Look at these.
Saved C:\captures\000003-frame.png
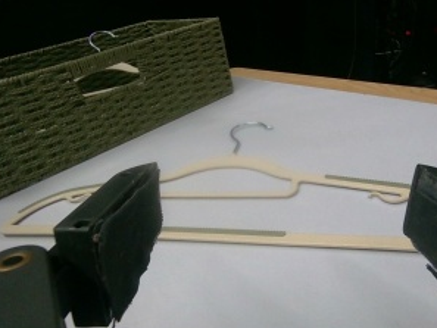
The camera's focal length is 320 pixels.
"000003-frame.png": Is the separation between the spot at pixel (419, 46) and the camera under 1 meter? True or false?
false
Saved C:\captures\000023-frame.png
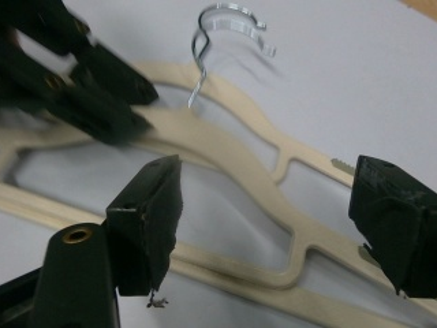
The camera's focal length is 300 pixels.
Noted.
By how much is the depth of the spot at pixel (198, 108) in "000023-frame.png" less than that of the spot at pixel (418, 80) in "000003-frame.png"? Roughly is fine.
1.6 meters
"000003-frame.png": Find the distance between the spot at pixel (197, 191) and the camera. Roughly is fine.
0.3 meters
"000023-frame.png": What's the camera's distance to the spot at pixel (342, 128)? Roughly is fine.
0.2 meters
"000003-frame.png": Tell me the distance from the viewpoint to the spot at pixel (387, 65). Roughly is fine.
1.8 meters
